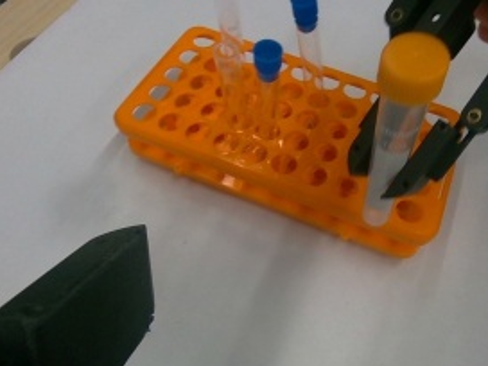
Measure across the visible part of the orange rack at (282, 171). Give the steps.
Actual size ≈ 9.7 cm
Opposite edges: (263, 205), (309, 90)
Size in pixels = √((309 − 263)² + (205 − 90)²) = 124 px
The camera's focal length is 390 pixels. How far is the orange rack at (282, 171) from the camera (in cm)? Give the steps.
Distance from the camera = focal length × actual size / size in pixels = 390 × 9.7 / 124 = 30.5 cm
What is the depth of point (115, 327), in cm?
7.5
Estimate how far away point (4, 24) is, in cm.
42.1
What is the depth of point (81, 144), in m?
0.326
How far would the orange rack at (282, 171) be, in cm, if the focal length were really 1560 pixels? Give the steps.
Distance from the camera = focal length × actual size / size in pixels = 1560 × 9.7 / 124 = 122.0 cm
